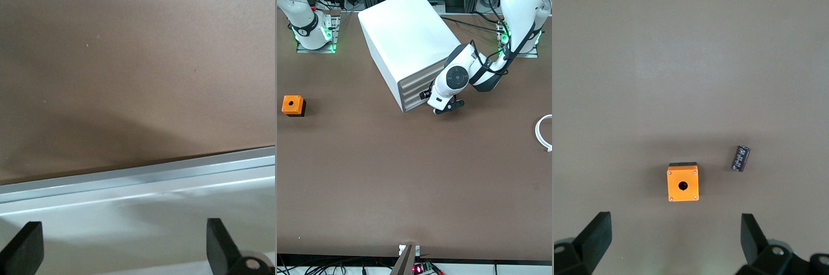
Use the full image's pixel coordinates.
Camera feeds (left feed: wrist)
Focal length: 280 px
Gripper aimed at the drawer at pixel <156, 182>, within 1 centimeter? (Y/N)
N
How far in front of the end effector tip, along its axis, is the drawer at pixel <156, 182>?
The drawer at pixel <156, 182>: 3.6 centimeters.
